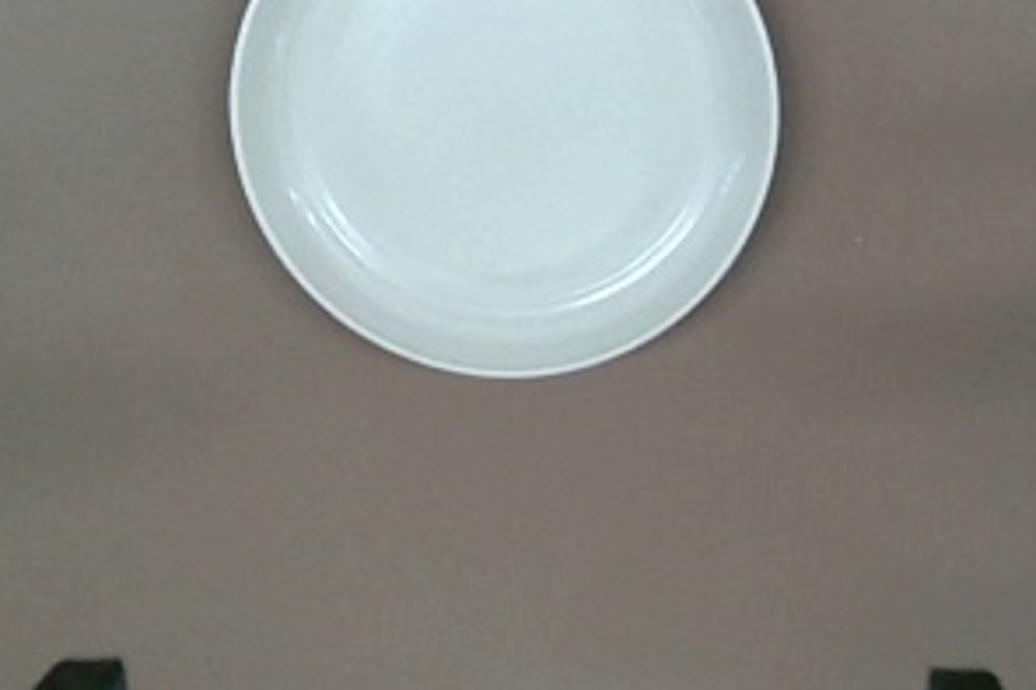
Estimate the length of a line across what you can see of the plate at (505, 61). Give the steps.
True size ≈ 19.7 cm
Opposite edges: (232, 108), (775, 108)
Size in pixels = 775 − 232 = 543 px
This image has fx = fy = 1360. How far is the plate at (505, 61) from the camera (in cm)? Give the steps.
Depth = focal length × true size ÷ size in pixels = 1360 × 19.7 ÷ 543 = 49.3 cm
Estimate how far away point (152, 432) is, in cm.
55.1
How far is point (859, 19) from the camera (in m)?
0.505
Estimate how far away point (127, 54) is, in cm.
51.0
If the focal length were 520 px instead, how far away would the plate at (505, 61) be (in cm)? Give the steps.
Depth = focal length × true size ÷ size in pixels = 520 × 19.7 ÷ 543 = 18.9 cm
